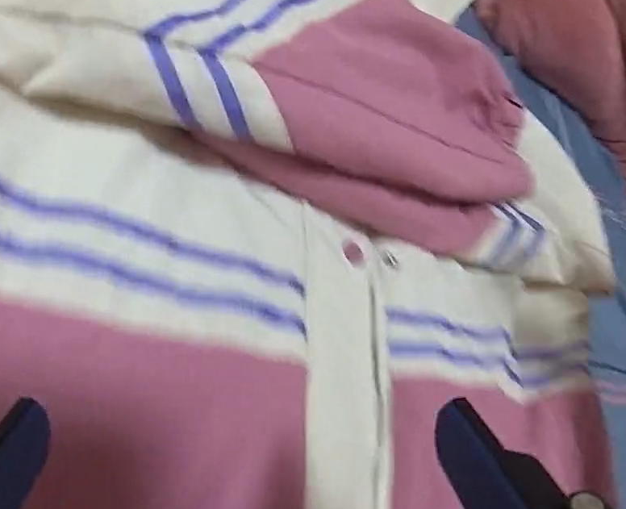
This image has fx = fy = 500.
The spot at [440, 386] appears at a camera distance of 28 centimeters.
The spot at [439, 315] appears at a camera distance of 31 centimeters.
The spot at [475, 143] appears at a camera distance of 33 centimeters.
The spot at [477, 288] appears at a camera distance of 35 centimeters.
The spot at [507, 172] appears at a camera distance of 33 centimeters.
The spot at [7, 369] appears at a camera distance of 15 centimeters.
